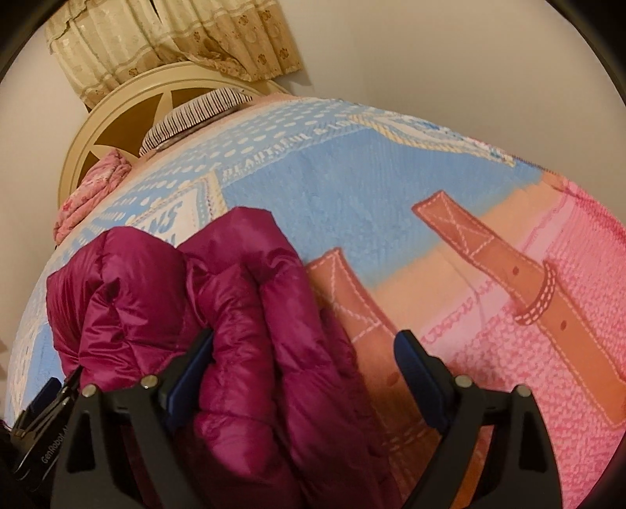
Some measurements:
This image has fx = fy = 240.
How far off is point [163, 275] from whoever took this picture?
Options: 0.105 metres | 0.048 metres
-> 0.105 metres
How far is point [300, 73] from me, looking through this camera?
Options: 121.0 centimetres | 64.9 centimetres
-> 121.0 centimetres
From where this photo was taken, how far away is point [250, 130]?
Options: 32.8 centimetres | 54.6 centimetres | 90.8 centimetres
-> 54.6 centimetres
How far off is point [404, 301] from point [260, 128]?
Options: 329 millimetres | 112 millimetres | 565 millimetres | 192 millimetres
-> 565 millimetres
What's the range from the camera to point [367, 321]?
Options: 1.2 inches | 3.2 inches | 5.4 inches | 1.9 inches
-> 5.4 inches
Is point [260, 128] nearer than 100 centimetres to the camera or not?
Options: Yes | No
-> Yes
